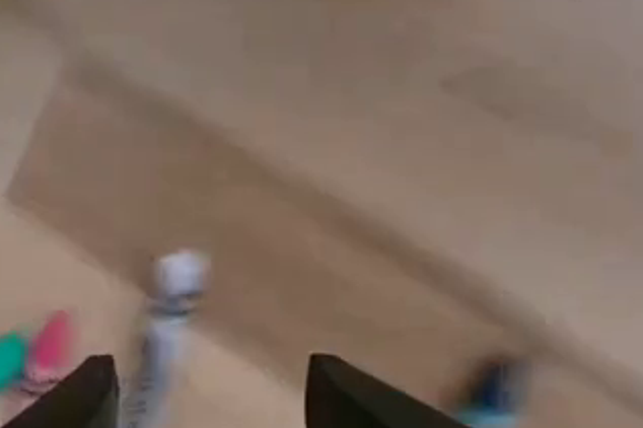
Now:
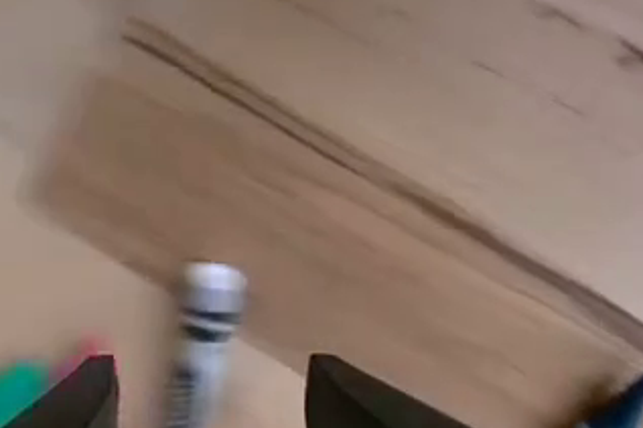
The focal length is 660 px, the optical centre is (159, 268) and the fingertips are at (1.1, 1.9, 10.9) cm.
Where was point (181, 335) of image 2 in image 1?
[148, 315]
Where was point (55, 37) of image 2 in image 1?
[27, 73]
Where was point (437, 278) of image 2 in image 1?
[351, 270]
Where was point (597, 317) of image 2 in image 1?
[483, 303]
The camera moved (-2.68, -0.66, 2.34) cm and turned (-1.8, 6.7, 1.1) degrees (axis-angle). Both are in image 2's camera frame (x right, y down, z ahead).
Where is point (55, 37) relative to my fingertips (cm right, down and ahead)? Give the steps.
Same point in image 1: (27, 73)
Lens distortion: small
Corrected for the turn = (27, 73) rotated by (1.8, -6.7, -1.1) degrees = (-61, 47)
Parallax in x = -61 − 55 = -116 px
Pixels from centre = -61 − 159 = -220 px
Depth = (focal length × move right − pixels from centre × move ahead) / parallax = (660 × (-2.68) − (-220) × 2.34) / (-116) = (-1768.8 − (-514.8)) / (-116) = -1254 / (-116) = 10.8 cm
Right of the camera = (x − centre x) × depth / focal length = (55 − 159) × 10.8 / 660 = -1.7 cm
Down from the camera = (y − centre y) × depth / focal length = (37 − 268) × 10.8 / 660 = -3.8 cm
From the fingertips = (right, down, depth) − fingertips = (-1.7, -3.8, 10.8) − (1.1, 1.9, 10.9) = (-2.8, -5.7, -0.1) cm
Between the fingers? no
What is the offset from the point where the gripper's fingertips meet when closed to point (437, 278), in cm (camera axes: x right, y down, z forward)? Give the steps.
Same point in image 1: (351, 270)
Lens distortion: small
Corrected for the turn = (351, 270) rotated by (1.8, -6.7, -1.1) degrees = (270, 247)
Parallax in x = 270 − 437 = -167 px
Pixels from centre = 270 − 159 = 111 px
Depth = (focal length × move right − pixels from centre × move ahead) / parallax = (660 × (-2.68) − 111 × 2.34) / (-167) = (-1768.8 − 259.74) / (-167) = -2028.54 / (-167) = 12.1 cm
Right of the camera = (x − centre x) × depth / focal length = (437 − 159) × 12.1 / 660 = 5.1 cm
Down from the camera = (y − centre y) × depth / focal length = (278 − 268) × 12.1 / 660 = 0.2 cm
From the fingertips = (right, down, depth) − fingertips = (5.1, 0.2, 12.1) − (1.1, 1.9, 10.9) = (4.0, -1.7, 1.2) cm
Between the fingers? no
